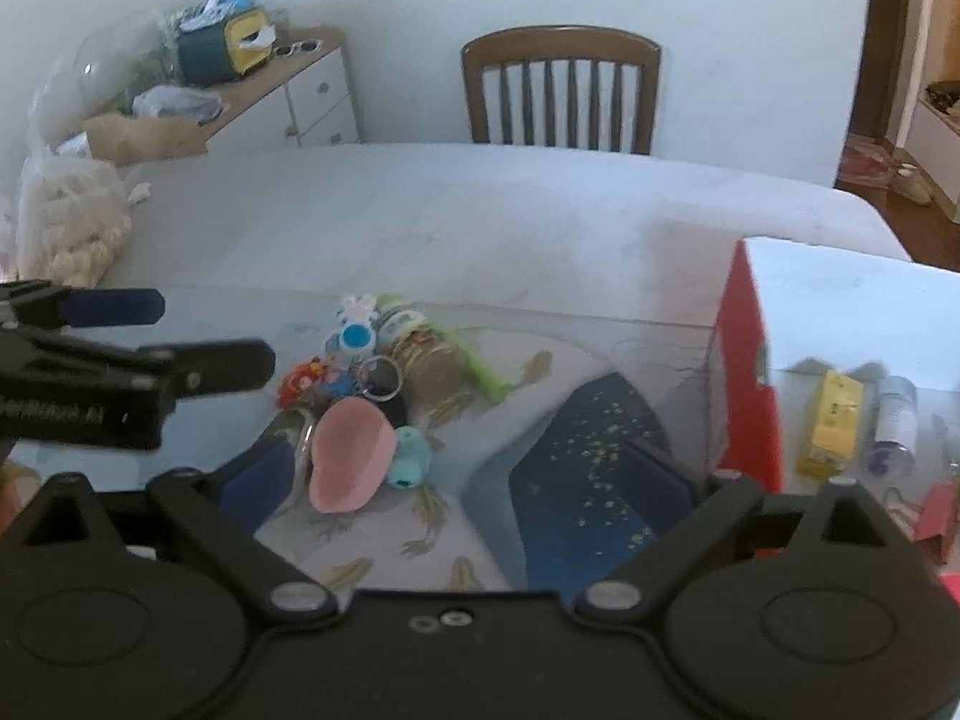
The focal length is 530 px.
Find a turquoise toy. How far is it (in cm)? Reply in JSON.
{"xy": [411, 457], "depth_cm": 30.8}
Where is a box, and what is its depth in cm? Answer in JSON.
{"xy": [745, 375], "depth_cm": 24.9}
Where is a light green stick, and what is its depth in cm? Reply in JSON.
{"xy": [487, 375], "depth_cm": 35.5}
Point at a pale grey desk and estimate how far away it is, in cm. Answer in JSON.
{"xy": [470, 204], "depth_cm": 54.7}
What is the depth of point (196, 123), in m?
0.749
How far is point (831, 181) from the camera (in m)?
1.114
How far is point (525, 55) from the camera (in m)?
1.074
